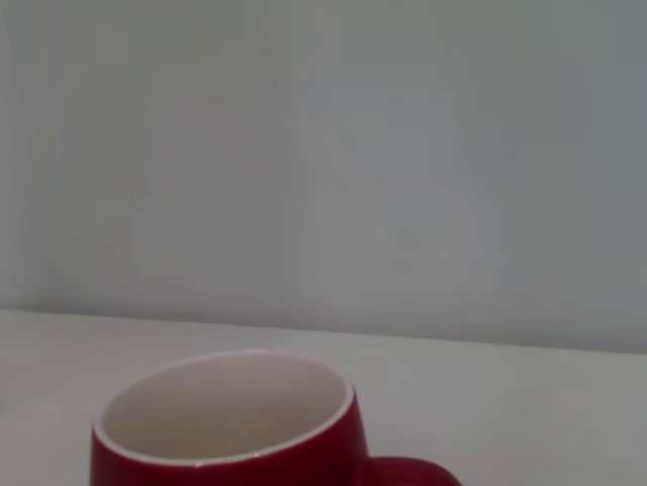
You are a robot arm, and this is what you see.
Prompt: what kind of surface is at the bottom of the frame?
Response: plain white flat surface

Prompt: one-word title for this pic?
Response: Mug

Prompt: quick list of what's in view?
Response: red mug, white surface, pale grey wall

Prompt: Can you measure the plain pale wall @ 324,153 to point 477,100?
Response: around 13 cm

